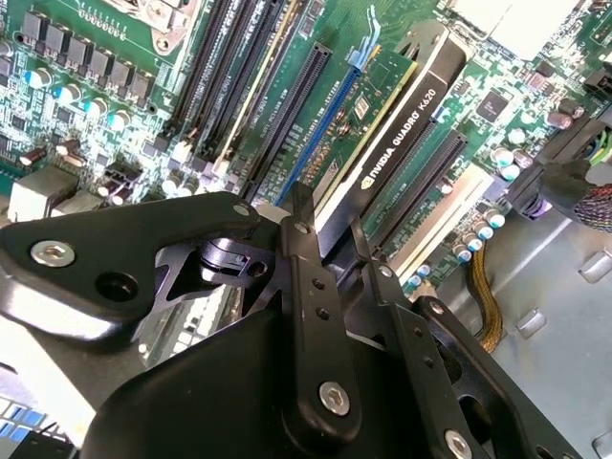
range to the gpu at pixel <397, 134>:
12.9 centimeters
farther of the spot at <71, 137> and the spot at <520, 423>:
the spot at <71, 137>
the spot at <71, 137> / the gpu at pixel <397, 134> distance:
17.4 centimeters
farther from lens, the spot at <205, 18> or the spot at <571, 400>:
the spot at <205, 18>
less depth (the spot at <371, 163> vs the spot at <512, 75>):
the spot at <371, 163>
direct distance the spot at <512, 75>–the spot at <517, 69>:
0.3 centimeters
